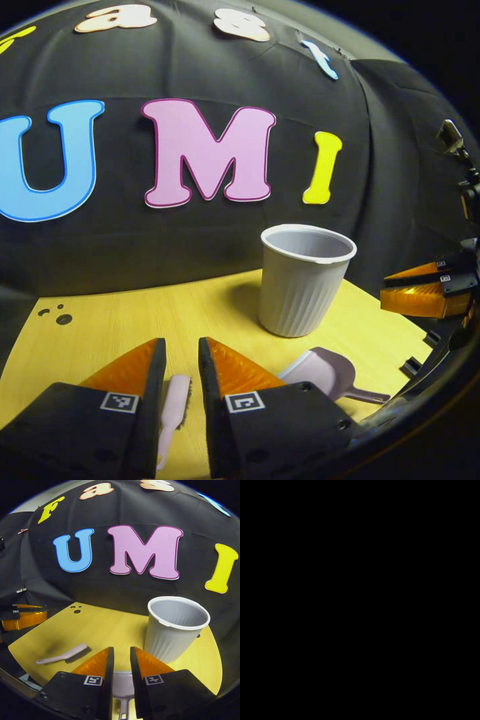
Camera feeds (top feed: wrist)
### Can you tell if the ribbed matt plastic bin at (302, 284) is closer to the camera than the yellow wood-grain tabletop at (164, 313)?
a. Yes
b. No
a

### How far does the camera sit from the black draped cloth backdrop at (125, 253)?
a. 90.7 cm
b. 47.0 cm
b

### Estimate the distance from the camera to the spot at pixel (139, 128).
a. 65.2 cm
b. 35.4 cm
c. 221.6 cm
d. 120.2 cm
b

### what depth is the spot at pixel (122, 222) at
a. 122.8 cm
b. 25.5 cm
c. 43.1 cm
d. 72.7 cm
c

